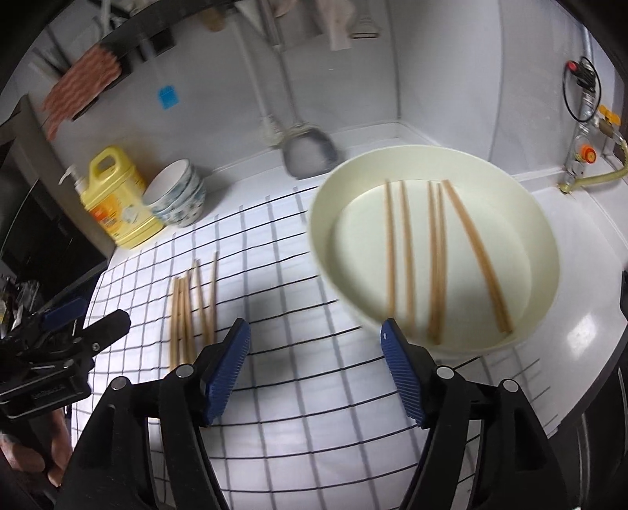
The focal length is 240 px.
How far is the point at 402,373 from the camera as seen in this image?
85mm

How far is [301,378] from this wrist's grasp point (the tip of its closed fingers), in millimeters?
125

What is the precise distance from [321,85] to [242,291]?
398 millimetres

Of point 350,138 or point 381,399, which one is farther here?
point 350,138

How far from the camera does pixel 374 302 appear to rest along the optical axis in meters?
0.235

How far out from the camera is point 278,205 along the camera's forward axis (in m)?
0.371

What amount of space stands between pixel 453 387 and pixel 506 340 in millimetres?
172

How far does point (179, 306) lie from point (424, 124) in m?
0.532

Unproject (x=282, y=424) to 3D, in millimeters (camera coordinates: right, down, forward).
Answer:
(-32, 155, 200)

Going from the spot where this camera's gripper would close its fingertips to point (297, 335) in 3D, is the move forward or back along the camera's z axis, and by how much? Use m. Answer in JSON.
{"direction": "forward", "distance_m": 0.126}

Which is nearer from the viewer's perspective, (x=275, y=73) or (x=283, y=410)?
(x=283, y=410)

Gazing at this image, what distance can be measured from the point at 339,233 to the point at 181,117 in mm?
374

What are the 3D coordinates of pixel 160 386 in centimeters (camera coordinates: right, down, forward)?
(-5.2, 4.1, 6.2)

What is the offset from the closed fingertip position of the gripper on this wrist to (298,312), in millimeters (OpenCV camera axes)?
(-20, 15, 143)

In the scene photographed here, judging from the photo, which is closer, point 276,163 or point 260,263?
point 260,263

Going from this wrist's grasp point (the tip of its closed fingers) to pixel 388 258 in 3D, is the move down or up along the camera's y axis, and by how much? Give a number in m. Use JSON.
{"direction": "up", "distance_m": 0.047}

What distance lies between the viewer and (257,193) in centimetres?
43.4

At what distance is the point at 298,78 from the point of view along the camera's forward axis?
34.4cm

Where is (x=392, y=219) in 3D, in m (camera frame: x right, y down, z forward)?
(0.099, -0.061, 0.293)

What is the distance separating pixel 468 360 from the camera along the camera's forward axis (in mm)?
196

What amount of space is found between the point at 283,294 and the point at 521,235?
1.065ft

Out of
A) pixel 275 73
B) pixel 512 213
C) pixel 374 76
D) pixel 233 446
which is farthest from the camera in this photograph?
pixel 374 76

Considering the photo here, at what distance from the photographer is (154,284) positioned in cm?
34.9

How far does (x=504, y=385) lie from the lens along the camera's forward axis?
0.200ft

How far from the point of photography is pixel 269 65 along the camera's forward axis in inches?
12.20

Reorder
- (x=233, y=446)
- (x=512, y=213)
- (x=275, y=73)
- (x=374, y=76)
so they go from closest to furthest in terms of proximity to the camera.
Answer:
1. (x=233, y=446)
2. (x=512, y=213)
3. (x=275, y=73)
4. (x=374, y=76)

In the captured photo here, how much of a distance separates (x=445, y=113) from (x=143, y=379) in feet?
2.038
